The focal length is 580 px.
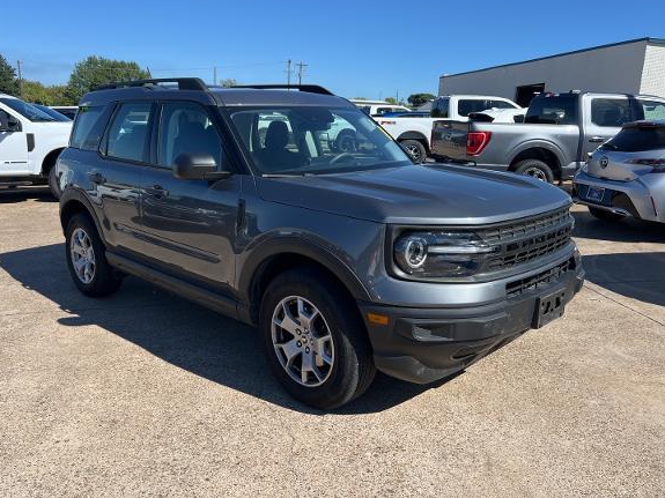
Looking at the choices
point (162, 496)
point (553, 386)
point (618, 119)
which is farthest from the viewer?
point (618, 119)

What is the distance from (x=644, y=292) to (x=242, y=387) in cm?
407

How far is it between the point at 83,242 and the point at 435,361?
146 inches

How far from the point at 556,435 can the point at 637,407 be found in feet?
2.19

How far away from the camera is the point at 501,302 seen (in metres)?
2.95

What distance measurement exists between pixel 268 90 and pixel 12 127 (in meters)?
8.21

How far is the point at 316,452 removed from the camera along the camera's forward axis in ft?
9.86

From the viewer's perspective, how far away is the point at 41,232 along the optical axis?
8.23 m

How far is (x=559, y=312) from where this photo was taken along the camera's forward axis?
11.1 ft

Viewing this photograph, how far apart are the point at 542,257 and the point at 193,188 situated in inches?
87.6

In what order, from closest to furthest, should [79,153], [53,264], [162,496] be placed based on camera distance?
[162,496] < [79,153] < [53,264]

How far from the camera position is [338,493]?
2.70m

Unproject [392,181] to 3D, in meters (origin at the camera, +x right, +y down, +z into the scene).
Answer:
(0.36, -0.40, 3.48)

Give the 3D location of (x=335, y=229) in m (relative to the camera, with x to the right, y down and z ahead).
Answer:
(0.02, -0.10, 3.03)

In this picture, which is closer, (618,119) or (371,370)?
(371,370)

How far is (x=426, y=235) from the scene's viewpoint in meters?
2.91

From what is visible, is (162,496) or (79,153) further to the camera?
(79,153)

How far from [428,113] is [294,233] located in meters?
14.8

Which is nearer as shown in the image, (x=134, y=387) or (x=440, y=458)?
(x=440, y=458)

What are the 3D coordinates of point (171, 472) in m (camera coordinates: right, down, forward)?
(-0.78, 1.09, 2.84)

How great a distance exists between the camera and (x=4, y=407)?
134 inches

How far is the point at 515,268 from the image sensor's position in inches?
123

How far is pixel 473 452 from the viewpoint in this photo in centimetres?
302
